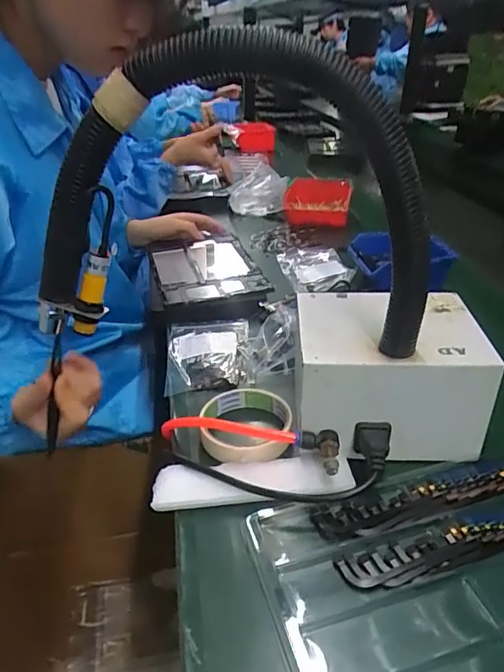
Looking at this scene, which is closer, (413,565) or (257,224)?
(413,565)

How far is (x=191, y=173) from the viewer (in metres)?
1.155

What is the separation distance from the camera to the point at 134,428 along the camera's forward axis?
0.715m

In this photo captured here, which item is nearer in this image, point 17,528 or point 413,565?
point 413,565

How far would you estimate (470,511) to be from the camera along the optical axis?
0.386 m

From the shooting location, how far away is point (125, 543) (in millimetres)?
831

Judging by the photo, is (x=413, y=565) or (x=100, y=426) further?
(x=100, y=426)

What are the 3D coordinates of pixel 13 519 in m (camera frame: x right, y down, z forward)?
(-0.367, 0.282, 0.771)

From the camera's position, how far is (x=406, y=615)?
1.051 ft

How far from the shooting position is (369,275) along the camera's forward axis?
71.0 centimetres

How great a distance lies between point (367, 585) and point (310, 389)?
146 mm

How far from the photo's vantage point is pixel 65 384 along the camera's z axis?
44.5 cm

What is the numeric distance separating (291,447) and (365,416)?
70mm

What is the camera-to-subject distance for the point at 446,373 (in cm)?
39.0

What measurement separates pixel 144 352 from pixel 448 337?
0.514m

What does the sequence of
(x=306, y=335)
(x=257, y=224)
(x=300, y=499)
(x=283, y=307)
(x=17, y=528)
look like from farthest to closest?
(x=257, y=224) > (x=17, y=528) > (x=283, y=307) > (x=306, y=335) > (x=300, y=499)

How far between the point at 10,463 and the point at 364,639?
1.950 ft

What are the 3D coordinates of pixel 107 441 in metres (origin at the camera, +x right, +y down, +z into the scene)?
(-0.203, 0.148, 0.707)

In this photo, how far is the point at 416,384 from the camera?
1.306 ft

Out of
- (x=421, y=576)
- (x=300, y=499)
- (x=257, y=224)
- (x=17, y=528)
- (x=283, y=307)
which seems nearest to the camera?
(x=421, y=576)

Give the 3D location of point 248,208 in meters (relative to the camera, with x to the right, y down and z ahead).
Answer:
(-0.008, -0.270, 1.066)

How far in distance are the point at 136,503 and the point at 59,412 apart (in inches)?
16.35

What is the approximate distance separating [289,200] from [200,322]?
1.581 ft
